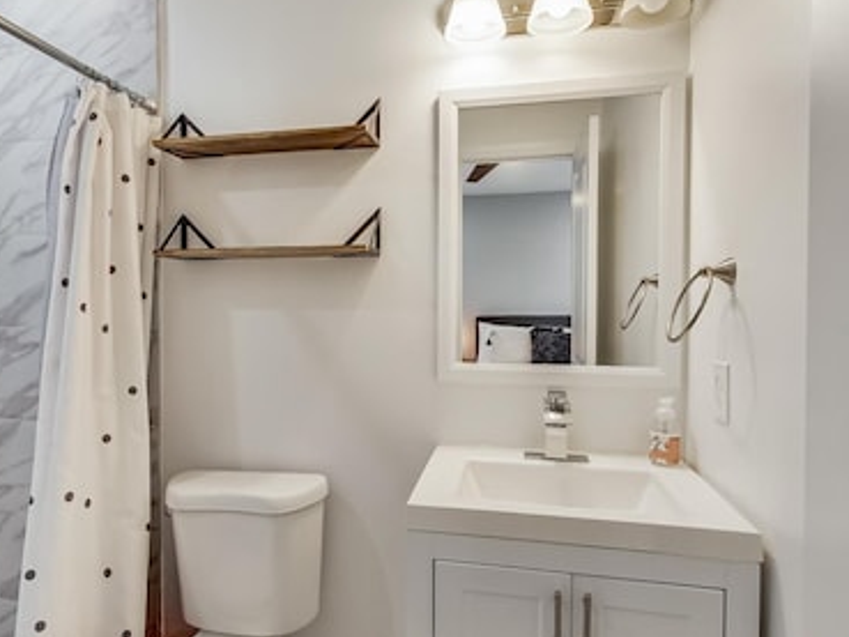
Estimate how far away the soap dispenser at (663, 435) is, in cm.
153.6
